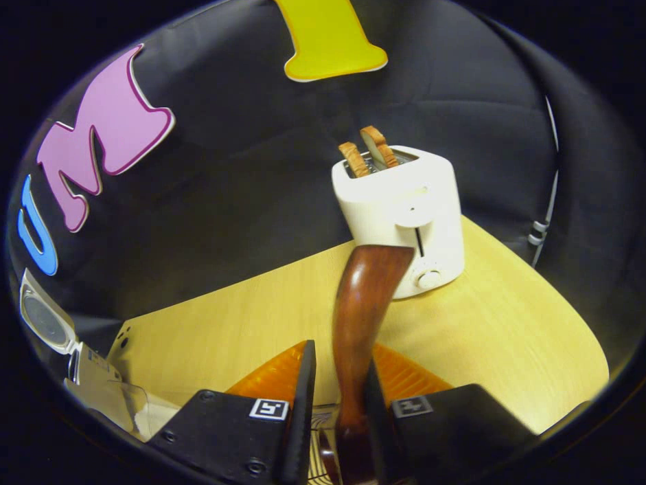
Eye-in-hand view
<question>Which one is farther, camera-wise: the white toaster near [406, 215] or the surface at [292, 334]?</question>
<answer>the surface at [292, 334]</answer>
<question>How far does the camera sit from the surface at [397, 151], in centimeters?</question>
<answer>approx. 26.2 cm</answer>
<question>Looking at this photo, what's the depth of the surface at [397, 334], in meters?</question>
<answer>approx. 0.213 m</answer>
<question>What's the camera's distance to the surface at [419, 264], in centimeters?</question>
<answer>approx. 20.4 cm</answer>
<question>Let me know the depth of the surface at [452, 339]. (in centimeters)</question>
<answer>approx. 17.8 cm</answer>
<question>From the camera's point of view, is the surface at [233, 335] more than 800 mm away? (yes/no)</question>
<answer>no</answer>
